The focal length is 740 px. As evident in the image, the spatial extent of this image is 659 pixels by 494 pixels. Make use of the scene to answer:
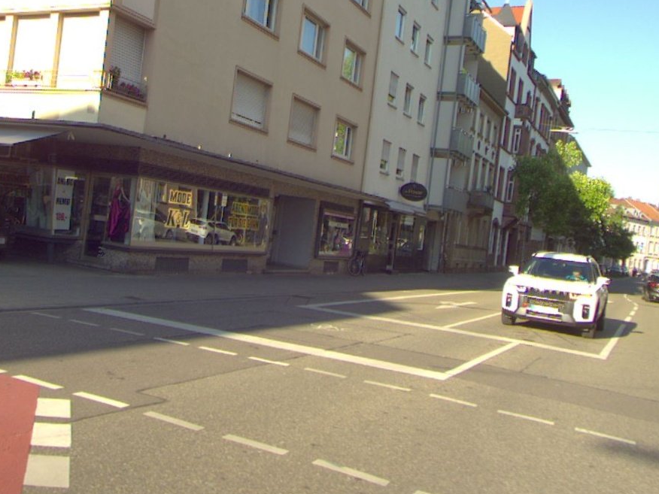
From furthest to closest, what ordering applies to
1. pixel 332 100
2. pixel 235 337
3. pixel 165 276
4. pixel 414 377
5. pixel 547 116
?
pixel 547 116 > pixel 332 100 > pixel 165 276 > pixel 235 337 > pixel 414 377

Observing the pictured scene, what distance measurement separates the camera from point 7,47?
1618 centimetres

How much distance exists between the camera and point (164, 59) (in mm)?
16834

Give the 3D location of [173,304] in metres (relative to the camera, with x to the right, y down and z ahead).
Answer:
(-2.89, 1.03, 13.53)

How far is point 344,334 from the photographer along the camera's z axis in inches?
479

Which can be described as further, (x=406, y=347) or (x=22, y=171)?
(x=22, y=171)

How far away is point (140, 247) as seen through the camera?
1667cm

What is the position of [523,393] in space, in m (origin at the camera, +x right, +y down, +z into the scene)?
(2.18, 1.61, 9.06)

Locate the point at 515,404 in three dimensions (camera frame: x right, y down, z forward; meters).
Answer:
(1.90, 1.59, 8.23)

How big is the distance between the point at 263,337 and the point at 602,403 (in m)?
4.34

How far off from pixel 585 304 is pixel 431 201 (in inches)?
886

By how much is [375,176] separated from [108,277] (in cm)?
1719

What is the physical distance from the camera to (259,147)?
2179 cm

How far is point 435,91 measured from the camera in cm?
3815

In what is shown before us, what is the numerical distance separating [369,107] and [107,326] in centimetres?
2156

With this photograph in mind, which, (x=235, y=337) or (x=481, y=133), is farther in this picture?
(x=481, y=133)

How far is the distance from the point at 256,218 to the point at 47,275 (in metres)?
9.09

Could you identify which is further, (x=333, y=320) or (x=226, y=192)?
(x=226, y=192)

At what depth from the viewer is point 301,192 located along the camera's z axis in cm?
2484

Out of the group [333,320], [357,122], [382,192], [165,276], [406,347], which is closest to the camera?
[406,347]

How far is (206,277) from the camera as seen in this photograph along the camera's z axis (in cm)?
1942

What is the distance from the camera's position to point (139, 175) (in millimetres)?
16565

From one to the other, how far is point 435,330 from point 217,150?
8.09m
